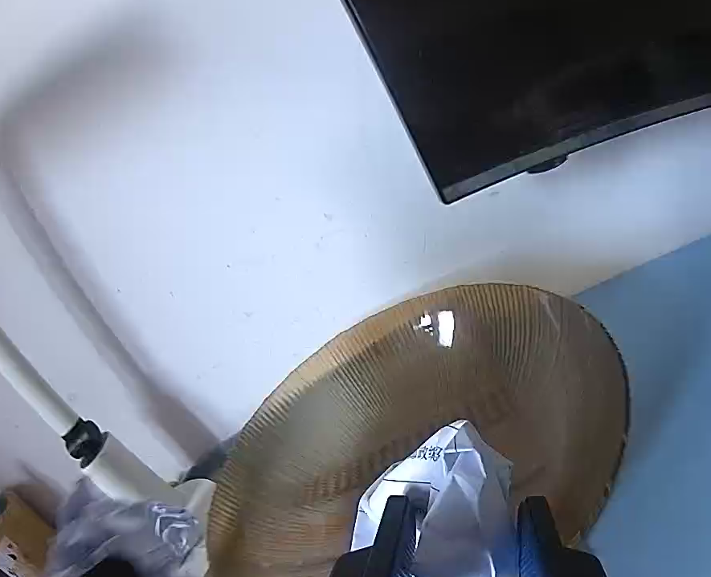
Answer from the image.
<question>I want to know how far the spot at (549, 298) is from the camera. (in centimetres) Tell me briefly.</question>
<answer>Maybe 30.0 centimetres.</answer>
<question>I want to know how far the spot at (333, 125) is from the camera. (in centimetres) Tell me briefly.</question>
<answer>Maybe 34.9 centimetres.</answer>
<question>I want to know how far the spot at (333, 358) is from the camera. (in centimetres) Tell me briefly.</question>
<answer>Maybe 38.9 centimetres.</answer>
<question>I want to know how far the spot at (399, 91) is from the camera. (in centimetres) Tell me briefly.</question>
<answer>Maybe 24.9 centimetres.</answer>
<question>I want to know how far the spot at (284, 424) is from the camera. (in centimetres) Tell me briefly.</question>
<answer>Maybe 36.7 centimetres.</answer>
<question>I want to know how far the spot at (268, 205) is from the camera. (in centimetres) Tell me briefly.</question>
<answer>Maybe 37.4 centimetres.</answer>
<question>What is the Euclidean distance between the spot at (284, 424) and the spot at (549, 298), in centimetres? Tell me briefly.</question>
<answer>Approximately 21.5 centimetres.</answer>
